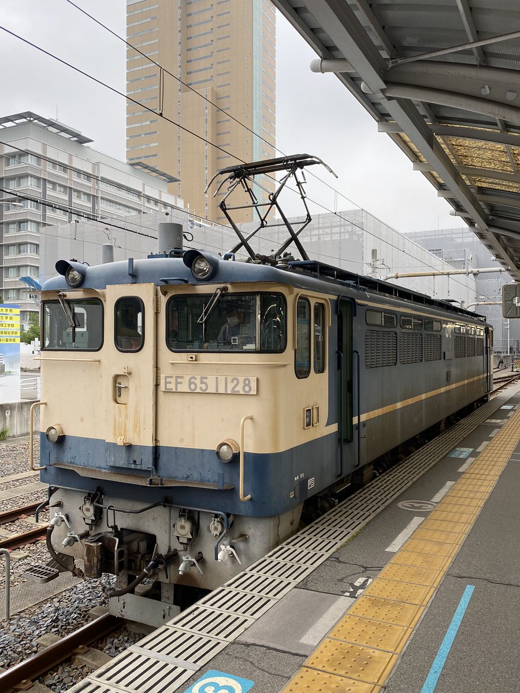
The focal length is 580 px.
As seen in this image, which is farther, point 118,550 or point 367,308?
point 367,308

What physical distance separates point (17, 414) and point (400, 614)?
14.8 m

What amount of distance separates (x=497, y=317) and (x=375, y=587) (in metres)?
69.4

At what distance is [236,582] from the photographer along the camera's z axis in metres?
4.97

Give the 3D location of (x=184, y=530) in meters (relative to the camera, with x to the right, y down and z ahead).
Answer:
(-0.73, 1.78, 5.64)

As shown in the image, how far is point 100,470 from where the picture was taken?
5.84 metres

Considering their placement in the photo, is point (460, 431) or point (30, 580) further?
point (460, 431)

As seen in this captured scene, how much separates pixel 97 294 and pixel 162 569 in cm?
288

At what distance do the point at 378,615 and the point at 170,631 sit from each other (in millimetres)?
1552

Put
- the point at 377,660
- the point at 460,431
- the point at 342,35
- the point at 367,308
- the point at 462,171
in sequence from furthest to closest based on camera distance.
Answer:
the point at 460,431 → the point at 462,171 → the point at 367,308 → the point at 342,35 → the point at 377,660

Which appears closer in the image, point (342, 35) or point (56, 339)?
point (342, 35)

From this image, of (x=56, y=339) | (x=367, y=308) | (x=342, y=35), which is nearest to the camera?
(x=342, y=35)

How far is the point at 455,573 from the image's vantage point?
525 centimetres

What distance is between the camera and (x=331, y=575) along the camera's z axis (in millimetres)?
5160

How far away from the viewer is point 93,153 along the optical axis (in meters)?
78.9

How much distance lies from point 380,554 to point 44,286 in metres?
4.62

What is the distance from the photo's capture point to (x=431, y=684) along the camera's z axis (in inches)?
139

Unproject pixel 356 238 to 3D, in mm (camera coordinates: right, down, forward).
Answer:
(6262, -7052, 37906)

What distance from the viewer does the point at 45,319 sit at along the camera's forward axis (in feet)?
21.5

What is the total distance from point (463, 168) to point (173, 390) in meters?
6.87

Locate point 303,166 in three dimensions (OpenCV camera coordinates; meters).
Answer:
(0.52, -2.15, 6.96)

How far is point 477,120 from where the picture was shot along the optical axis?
7.85 m

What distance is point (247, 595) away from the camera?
470 cm
